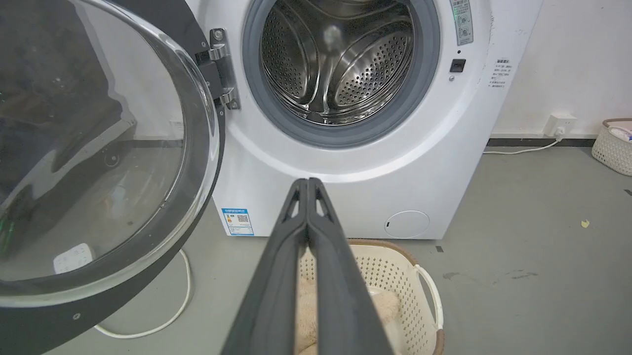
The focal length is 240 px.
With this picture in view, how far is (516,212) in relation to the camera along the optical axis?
768mm

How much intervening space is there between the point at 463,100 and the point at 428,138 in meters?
0.092

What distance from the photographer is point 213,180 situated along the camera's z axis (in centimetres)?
32.8

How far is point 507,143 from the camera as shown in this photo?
1059 millimetres

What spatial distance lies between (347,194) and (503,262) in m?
0.475

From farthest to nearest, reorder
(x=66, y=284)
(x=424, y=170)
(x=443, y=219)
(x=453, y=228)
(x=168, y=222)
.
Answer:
(x=453, y=228)
(x=443, y=219)
(x=424, y=170)
(x=168, y=222)
(x=66, y=284)

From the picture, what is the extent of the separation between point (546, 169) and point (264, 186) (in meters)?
1.114

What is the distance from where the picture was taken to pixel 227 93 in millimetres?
434

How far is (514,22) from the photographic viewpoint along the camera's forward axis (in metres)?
0.348

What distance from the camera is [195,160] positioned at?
1.129 feet

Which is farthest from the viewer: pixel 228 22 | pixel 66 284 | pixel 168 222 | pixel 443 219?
pixel 443 219

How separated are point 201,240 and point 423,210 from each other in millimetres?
632

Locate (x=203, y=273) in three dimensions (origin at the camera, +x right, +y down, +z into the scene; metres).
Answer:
(-0.292, 0.270, 0.636)

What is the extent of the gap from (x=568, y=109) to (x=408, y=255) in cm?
109.2

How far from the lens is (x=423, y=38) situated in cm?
38.5

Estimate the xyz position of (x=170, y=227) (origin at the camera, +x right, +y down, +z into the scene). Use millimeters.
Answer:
(-183, 71, 305)

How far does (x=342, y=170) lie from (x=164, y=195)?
349 mm

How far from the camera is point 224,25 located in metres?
0.393

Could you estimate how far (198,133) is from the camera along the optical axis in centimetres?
33.1

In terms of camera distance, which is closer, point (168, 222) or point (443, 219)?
point (168, 222)

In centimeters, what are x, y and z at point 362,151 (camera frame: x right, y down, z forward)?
(10.4, -4.4, 52.0)

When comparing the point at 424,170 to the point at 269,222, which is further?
the point at 269,222
